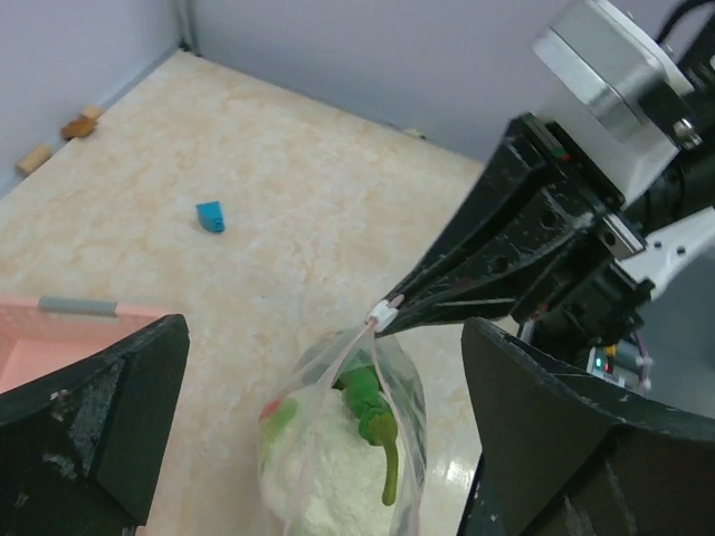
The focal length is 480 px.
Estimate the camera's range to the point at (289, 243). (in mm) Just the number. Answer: 636
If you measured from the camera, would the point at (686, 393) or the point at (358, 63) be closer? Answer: point at (686, 393)
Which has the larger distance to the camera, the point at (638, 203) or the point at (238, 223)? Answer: point at (238, 223)
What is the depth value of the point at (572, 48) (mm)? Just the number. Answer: 155
